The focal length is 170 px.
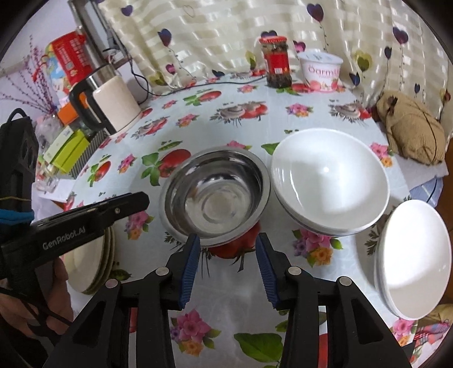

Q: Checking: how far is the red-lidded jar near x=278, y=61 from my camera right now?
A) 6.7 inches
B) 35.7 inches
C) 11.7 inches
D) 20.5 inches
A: C
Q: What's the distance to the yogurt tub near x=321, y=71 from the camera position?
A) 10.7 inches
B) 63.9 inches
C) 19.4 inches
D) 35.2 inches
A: A
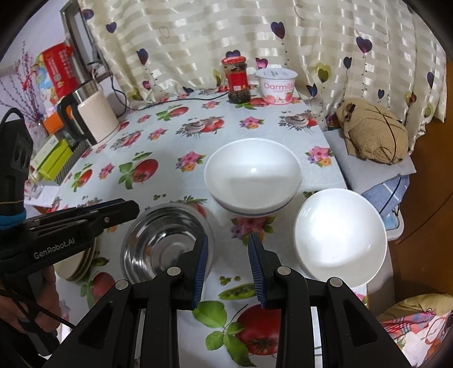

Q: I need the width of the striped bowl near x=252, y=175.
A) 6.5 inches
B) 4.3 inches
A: B
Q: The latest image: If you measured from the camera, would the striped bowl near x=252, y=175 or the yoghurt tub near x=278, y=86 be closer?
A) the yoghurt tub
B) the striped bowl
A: B
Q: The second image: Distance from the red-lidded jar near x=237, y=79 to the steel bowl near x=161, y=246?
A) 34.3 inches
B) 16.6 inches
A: B
